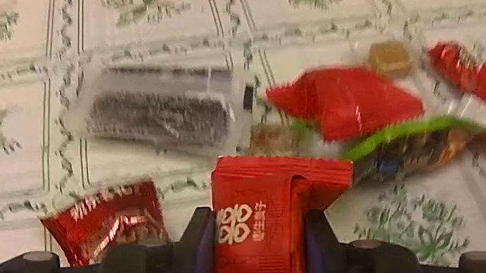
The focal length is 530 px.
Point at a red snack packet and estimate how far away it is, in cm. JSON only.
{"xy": [268, 232], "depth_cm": 13.7}
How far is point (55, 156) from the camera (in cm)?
23.8
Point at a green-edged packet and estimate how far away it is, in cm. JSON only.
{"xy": [408, 148], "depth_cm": 22.8}
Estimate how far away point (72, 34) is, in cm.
29.3
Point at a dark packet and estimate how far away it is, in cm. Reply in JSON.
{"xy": [159, 110], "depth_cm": 23.7}
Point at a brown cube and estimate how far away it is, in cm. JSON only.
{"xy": [389, 58], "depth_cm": 28.5}
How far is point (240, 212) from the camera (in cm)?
14.2
